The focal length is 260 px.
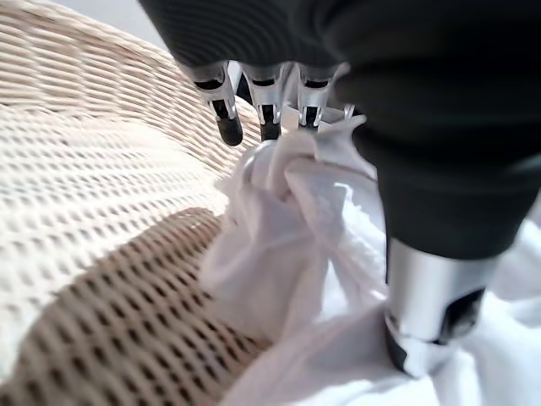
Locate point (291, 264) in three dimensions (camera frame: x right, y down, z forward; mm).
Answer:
(7, 21, 118)

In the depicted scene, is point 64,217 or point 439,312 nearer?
point 439,312

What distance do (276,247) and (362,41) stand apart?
86mm

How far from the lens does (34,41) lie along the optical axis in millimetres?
164

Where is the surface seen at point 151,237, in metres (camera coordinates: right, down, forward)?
(-0.070, 0.011, 0.148)

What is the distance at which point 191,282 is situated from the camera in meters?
0.138

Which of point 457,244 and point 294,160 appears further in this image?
point 294,160

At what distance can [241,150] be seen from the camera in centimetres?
27.4

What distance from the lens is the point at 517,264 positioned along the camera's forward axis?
0.396 feet

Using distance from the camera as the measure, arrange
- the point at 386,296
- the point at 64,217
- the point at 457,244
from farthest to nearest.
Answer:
1. the point at 64,217
2. the point at 386,296
3. the point at 457,244

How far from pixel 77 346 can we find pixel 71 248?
1.84 inches

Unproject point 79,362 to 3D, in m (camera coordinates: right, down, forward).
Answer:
(-0.067, 0.049, 0.090)

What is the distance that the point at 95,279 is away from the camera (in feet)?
0.373

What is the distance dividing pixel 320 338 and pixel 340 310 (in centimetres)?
1.6

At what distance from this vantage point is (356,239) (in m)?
0.109

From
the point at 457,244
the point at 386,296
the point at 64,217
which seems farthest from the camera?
the point at 64,217

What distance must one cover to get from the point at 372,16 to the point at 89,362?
0.125 meters

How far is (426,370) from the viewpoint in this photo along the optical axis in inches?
3.35

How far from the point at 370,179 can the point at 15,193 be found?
0.165 meters

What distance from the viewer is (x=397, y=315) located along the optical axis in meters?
0.078

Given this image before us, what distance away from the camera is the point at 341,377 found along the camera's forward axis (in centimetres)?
8.3

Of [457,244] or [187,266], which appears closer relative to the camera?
[457,244]

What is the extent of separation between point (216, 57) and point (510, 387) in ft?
0.485
